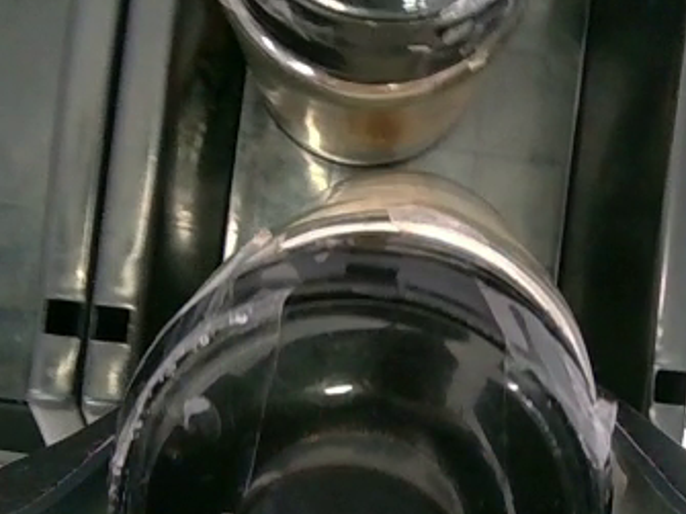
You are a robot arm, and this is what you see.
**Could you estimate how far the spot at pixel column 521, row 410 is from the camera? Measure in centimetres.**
around 8.7 cm

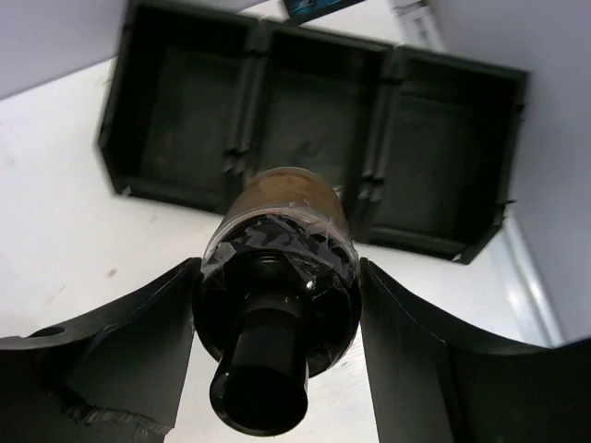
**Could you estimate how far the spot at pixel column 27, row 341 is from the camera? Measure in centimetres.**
around 6.9 cm

